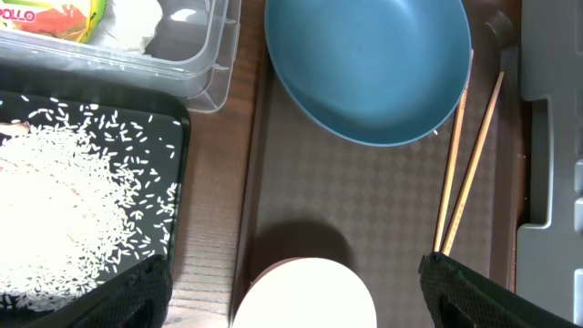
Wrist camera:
To point right at the white bowl near column 305, row 296, I need to shift 1.0 cm to the right and 12.7 cm down.
The axial distance from the jaws to the white bowl near column 305, row 296 is 9.5 cm.
